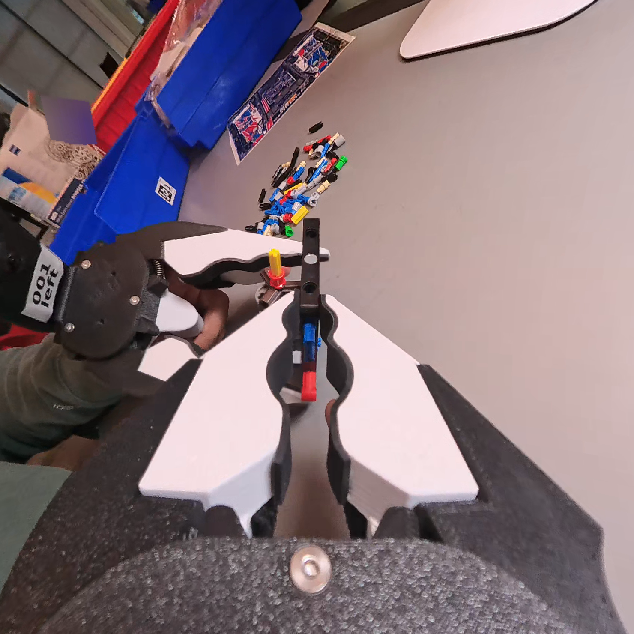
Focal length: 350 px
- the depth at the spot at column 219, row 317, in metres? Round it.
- Roughly 0.27 m.
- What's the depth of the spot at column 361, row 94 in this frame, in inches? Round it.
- Roughly 14 in.
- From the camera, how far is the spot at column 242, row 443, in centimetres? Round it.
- Roughly 7 cm.
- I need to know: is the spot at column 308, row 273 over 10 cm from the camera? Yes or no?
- Yes.
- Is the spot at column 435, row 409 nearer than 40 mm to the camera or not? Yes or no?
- No.
